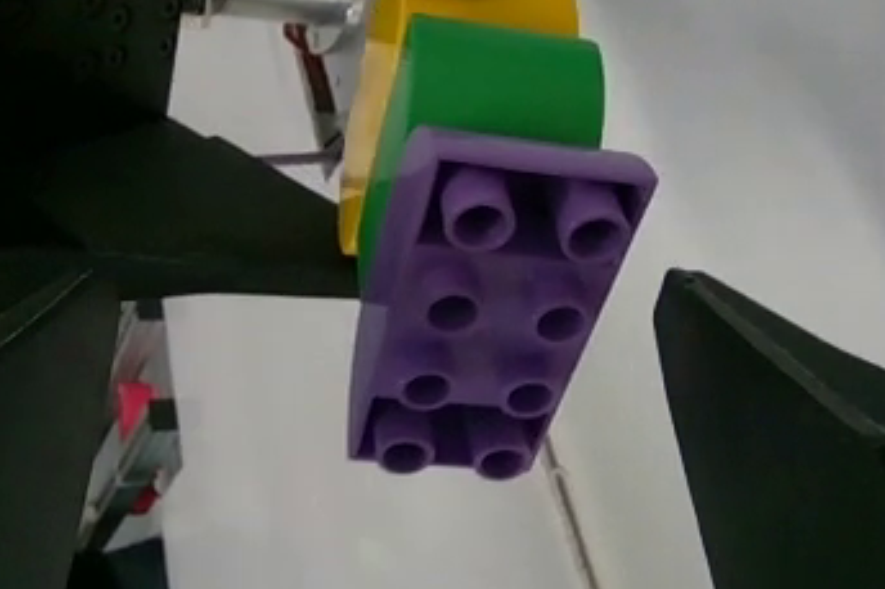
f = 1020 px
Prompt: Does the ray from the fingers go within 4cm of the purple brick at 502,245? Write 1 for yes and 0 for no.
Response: 1

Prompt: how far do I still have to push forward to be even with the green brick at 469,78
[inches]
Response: About 1.0in

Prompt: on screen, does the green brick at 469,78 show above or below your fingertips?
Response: Above

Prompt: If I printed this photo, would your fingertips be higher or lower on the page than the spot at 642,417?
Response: Higher

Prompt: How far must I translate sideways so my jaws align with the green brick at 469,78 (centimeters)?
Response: Right 1.3cm

